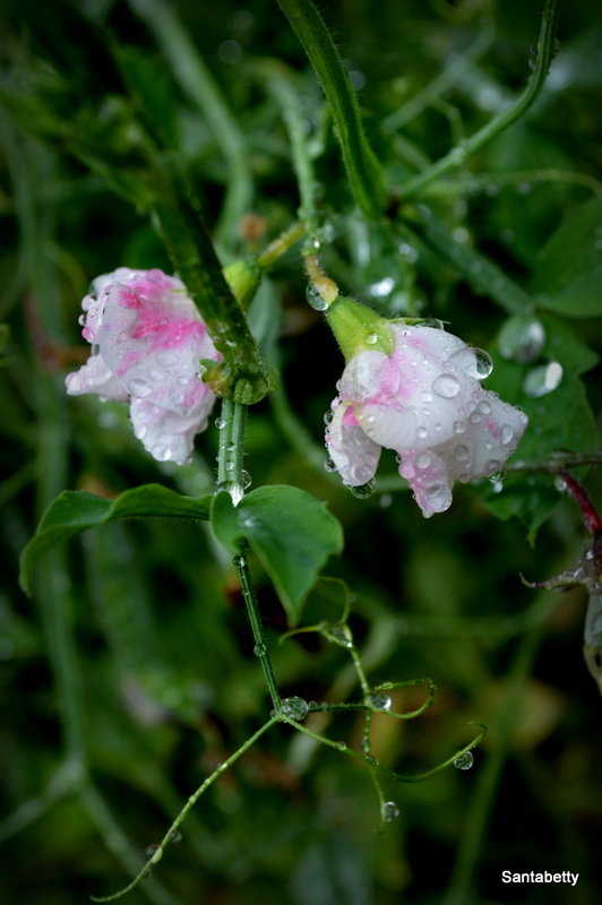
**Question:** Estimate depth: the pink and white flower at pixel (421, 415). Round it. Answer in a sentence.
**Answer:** The pink and white flower at pixel (421, 415) lies at roughly 0.17 metres from the camera.

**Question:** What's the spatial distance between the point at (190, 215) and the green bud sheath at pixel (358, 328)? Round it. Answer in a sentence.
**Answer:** The point at (190, 215) and the green bud sheath at pixel (358, 328) are 0.03 metres apart.

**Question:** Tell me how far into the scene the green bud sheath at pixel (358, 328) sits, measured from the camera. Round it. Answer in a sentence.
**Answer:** Relative to the camera, the green bud sheath at pixel (358, 328) sits at a depth of 0.19 metres.

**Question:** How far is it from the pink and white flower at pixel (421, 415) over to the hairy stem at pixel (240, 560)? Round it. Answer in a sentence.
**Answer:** The hairy stem at pixel (240, 560) lies at a distance from the pink and white flower at pixel (421, 415) of about 0.03 metres.

